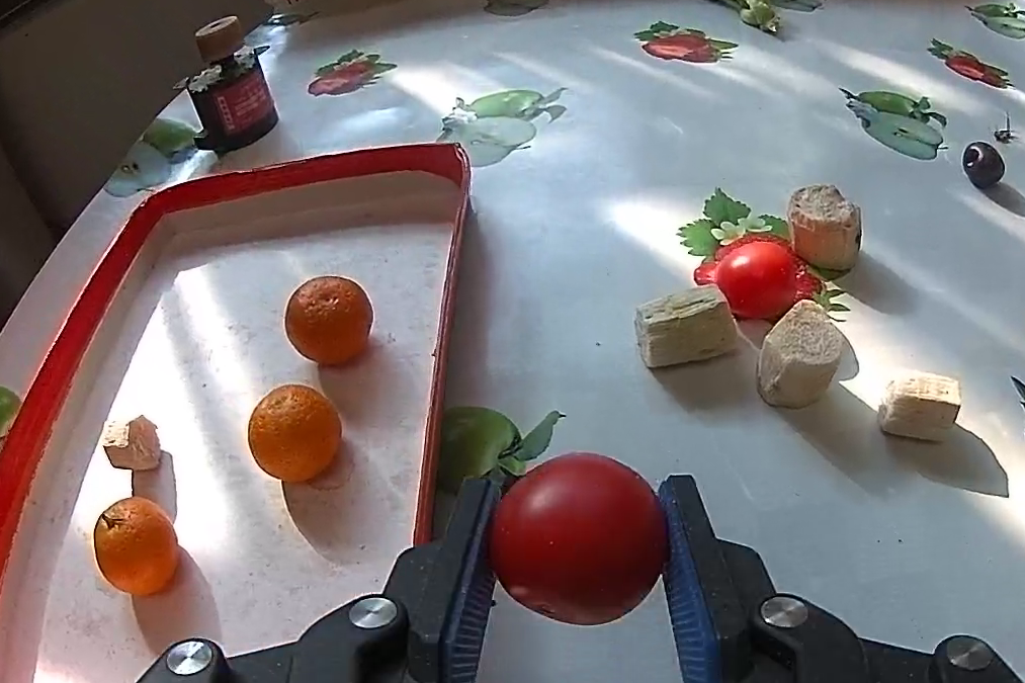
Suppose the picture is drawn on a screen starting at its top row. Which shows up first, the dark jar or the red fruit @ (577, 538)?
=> The dark jar
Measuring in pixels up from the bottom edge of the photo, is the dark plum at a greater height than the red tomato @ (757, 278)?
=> Yes
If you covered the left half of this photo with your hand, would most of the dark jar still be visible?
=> No
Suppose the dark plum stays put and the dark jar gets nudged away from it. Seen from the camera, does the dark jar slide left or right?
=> Left
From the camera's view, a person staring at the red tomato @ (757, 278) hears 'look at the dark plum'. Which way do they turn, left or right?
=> Right
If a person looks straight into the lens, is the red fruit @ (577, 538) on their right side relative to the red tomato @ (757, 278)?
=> Yes
